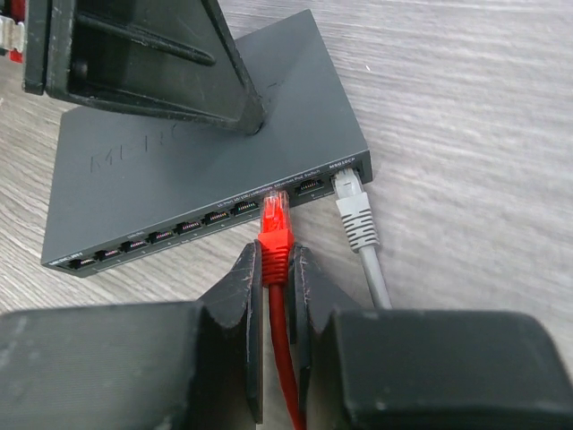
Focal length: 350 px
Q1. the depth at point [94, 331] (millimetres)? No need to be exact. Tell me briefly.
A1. 33 mm from the camera.

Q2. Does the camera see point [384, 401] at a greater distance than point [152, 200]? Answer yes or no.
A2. No

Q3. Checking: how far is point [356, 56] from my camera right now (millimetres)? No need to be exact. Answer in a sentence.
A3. The depth is 196 mm.

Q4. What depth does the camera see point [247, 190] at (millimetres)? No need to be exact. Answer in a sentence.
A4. It's roughly 147 mm from the lens.

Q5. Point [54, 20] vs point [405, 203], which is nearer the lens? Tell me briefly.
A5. Should be point [54, 20].

